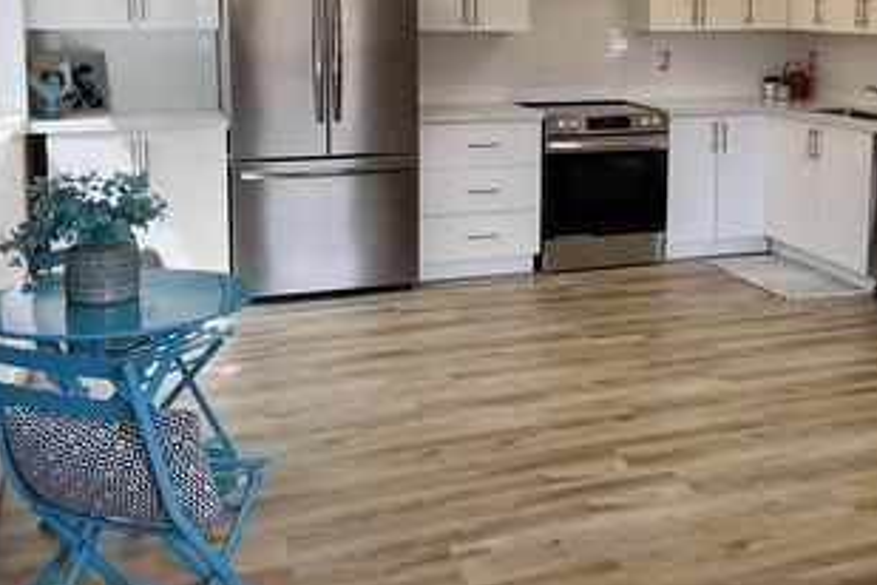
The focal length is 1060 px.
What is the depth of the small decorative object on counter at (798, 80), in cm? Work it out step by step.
Edges: (795, 59), (795, 102)
Actual span ≈ 27.6 cm
Span in pixels = 102 − 59 = 43 px
Depth = focal length × actual span ÷ span in pixels = 1060 × 27.6 ÷ 43 = 680.4 cm
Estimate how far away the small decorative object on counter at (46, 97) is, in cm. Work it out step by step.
Edges: (46, 68), (46, 119)
Actual span ≈ 23.8 cm
Span in pixels = 119 − 68 = 51 px
Depth = focal length × actual span ÷ span in pixels = 1060 × 23.8 ÷ 51 = 494.7 cm
